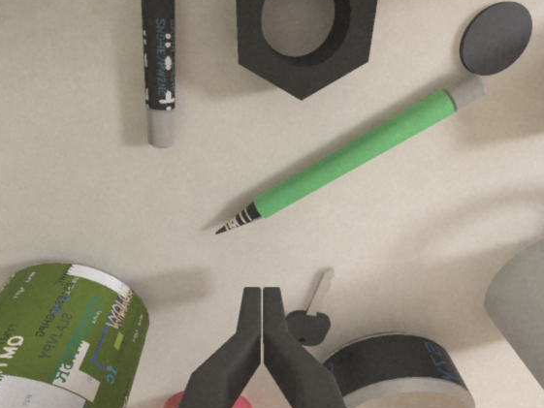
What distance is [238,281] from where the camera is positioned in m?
0.17

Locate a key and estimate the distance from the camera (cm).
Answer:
[309, 319], 18.7 cm

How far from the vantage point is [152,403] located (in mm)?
229

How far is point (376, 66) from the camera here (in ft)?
0.40

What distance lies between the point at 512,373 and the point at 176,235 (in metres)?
0.24

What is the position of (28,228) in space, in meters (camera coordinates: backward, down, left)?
(-0.148, 0.011, 0.110)

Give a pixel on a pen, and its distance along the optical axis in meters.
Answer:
(364, 149), 0.129 meters

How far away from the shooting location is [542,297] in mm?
157

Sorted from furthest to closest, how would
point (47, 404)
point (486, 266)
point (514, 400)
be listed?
point (514, 400), point (486, 266), point (47, 404)

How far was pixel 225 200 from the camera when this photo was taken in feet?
0.48

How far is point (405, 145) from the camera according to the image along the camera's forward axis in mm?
139

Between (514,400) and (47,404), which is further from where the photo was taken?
(514,400)

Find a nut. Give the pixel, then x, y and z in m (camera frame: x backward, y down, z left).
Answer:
[336, 47], at (-0.102, -0.046, -0.019)

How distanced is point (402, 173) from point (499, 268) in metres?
0.08

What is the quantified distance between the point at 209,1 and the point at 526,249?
180 millimetres

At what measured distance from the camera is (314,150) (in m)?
0.14

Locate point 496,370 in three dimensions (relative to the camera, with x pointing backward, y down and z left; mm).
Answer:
(-229, 109, -146)

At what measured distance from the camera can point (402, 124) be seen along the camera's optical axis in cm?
12.5

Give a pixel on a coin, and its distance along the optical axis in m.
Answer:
[496,38], 0.118 m

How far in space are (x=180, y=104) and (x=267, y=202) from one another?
50mm

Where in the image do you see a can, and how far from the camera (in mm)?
(48, 355), 119 mm
